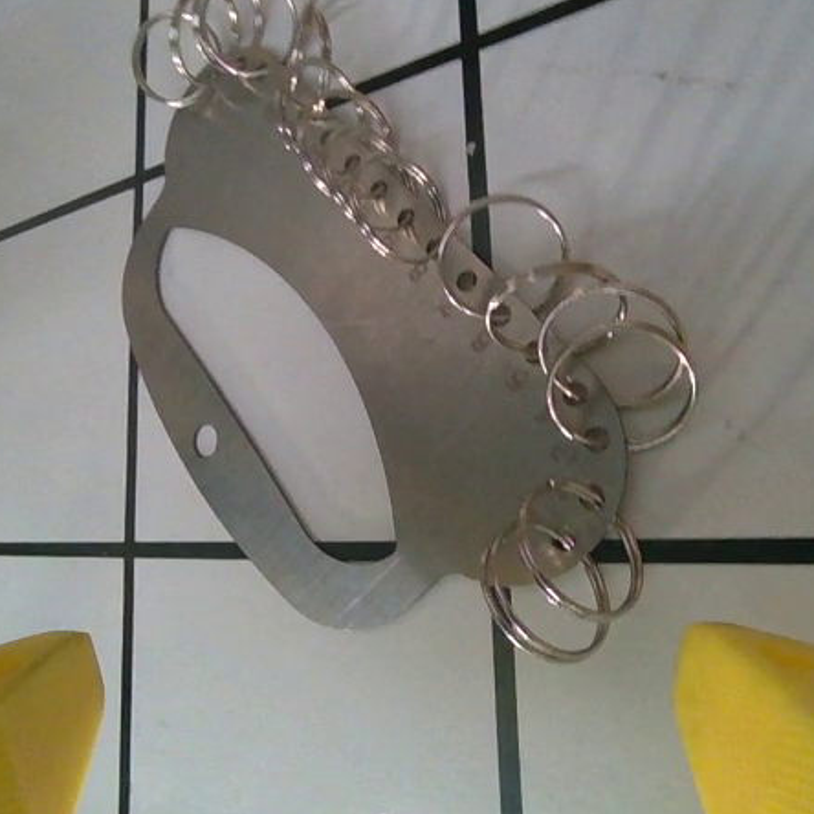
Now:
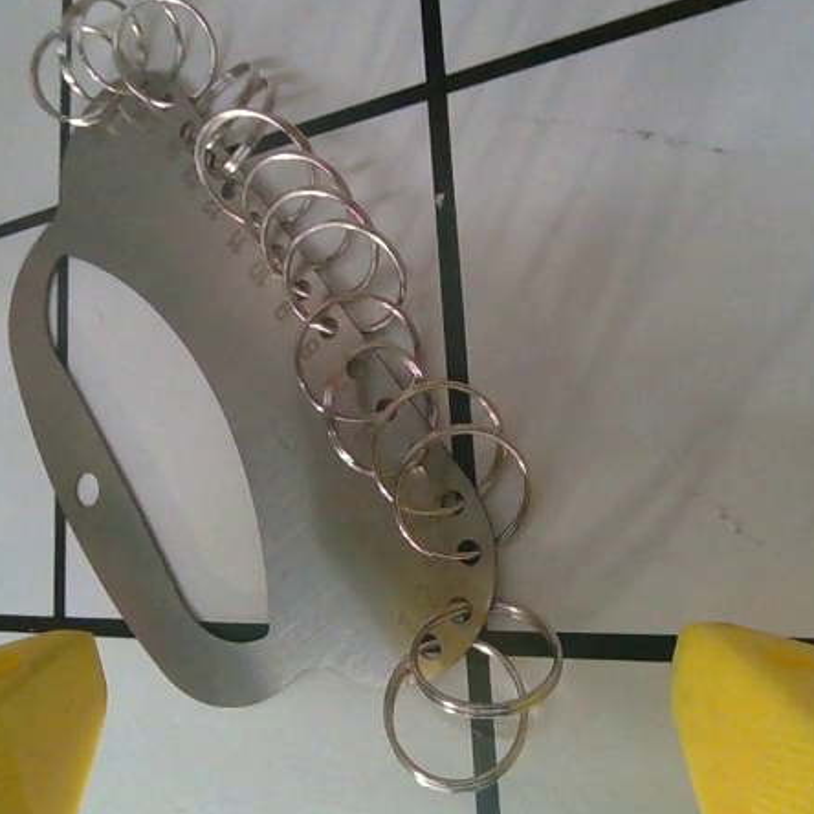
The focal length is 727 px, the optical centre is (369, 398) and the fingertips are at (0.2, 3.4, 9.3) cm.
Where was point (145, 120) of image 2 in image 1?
[239, 95]
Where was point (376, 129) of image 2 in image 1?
[417, 86]
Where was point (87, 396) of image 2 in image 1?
[201, 356]
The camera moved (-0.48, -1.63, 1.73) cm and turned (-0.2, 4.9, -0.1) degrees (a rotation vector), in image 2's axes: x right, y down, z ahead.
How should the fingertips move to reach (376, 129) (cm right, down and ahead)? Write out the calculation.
Match in image 1: (417, 86)
Lens distortion: small
With the camera's turn undone = (417, 86) rotated by (0.2, -4.9, 0.1) degrees = (355, 84)
Shift in y = 84 - 129 = -45 px
Pixels from centre = 84 - 398 = -314 px
Depth = (focal length * move down - pixels from centre * move ahead) / shift = (727 * (-1.63) - (-314) * 1.73) / (-45) = (-1185.01 - (-543.22)) / (-45) = -641.79 / (-45) = 14.3 cm
Right of the camera = (x - centre x) * depth / focal length = (376 - 369) * 14.3 / 727 = 0.1 cm
Down from the camera = (y - centre y) * depth / focal length = (129 - 398) * 14.3 / 727 = -5.3 cm
Offset = (right, down, depth) - fingertips = (0.1, -5.3, 14.3) - (0.2, 3.4, 9.3) = (-0.1, -8.7, 5.0) cm
Would the fingertips close on that exact spot? no
